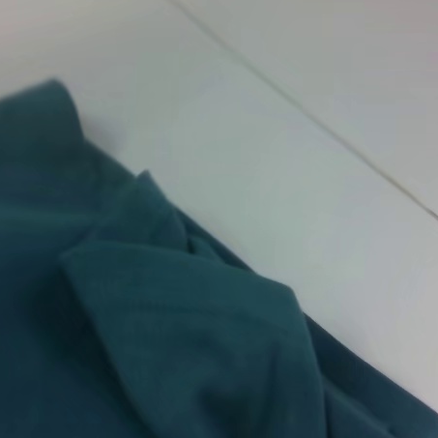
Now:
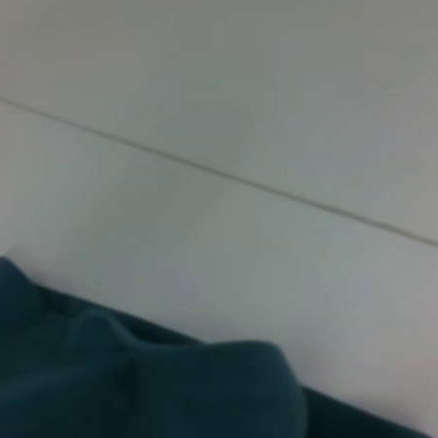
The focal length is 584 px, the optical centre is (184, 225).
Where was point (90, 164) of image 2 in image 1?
[157, 32]
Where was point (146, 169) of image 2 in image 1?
[214, 63]
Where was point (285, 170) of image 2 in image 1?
[351, 125]
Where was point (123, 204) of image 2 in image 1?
[182, 86]
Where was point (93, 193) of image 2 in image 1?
[153, 62]
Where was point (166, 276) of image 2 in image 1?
[209, 174]
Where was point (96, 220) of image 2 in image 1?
[150, 90]
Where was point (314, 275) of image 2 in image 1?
[354, 233]
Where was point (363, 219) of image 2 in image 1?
[412, 201]
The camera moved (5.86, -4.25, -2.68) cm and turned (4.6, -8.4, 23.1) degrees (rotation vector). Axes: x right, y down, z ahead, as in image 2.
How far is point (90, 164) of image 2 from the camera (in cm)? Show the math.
In image 1: (157, 32)
Lens distortion: small
Corrected for the turn = (157, 32) rotated by (-4.6, 8.4, -23.1) degrees = (178, 91)
Disparity in x = 178 - 90 = 88 px
Pixels from centre = 178 - 184 = -6 px
Depth = (focal length × move right - pixels from centre × move ahead) / disparity = (584 × 5.86 - (-6) × (-2.68)) / 88 = (3422.24 - 16.08) / 88 = 3406.16 / 88 = 38.7 cm
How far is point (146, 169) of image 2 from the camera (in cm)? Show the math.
In image 1: (214, 63)
Lens distortion: small
Corrected for the turn = (214, 63) rotated by (-4.6, 8.4, -23.1) degrees = (241, 94)
Disparity in x = 241 - 146 = 95 px
Pixels from centre = 241 - 184 = 57 px
Depth = (focal length × move right - pixels from centre × move ahead) / disparity = (584 × 5.86 - 57 × (-2.68)) / 95 = (3422.24 - (-152.76)) / 95 = 3575 / 95 = 37.6 cm
